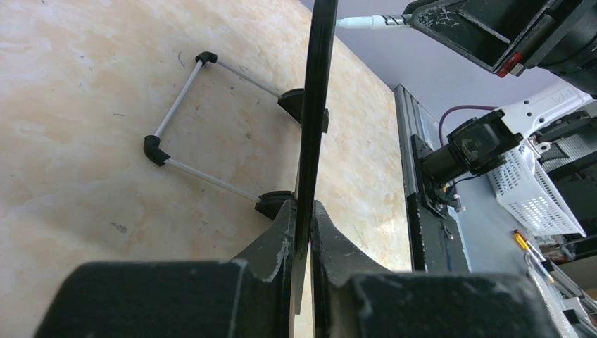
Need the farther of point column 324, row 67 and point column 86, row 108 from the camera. point column 86, row 108
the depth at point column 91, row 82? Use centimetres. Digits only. 23.0
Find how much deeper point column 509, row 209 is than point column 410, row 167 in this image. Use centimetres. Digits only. 30.1
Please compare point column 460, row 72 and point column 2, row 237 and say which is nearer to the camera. point column 2, row 237
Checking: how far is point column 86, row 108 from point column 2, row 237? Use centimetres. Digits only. 10.0
